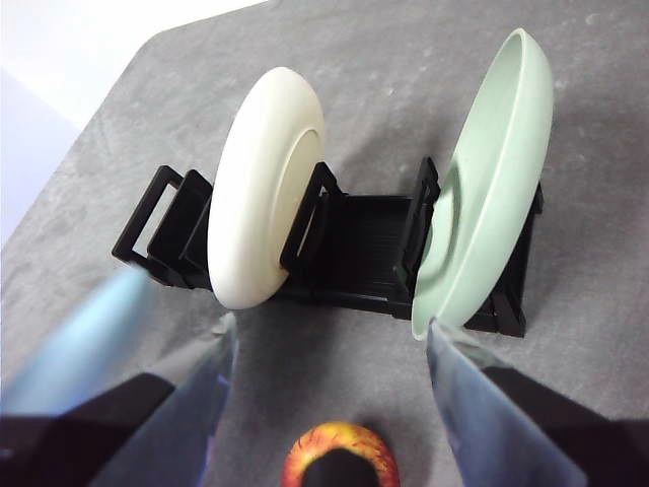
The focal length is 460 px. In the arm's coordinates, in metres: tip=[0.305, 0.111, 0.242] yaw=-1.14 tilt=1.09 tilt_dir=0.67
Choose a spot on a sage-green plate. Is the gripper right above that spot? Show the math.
Sage-green plate: at (479, 248)
Spot straight below the gripper: (474, 482)
Gap right in the image ≈ 0.043 m
Gap up in the image ≈ 0.066 m
Image right, in the arm's axes = (cos(yaw), sin(yaw)) = (cos(-1.14), sin(-1.14)) = (0.418, -0.909)
Image up, in the arm's axes = (-sin(yaw), cos(yaw)) = (0.909, 0.418)
Move = gap right × image right + gap up × image up = 0.043 × (0.418, -0.909) + 0.066 × (0.909, 0.418) = (0.078, -0.011) m
New position = tip + move = (0.305, 0.111) + (0.078, -0.011) = (0.383, 0.100) m
Distance to move = √(0.078² + (-0.011)²) = 0.079 m
Lined up (within 0.02 m)? 0.079 ≥ 0.02, so no
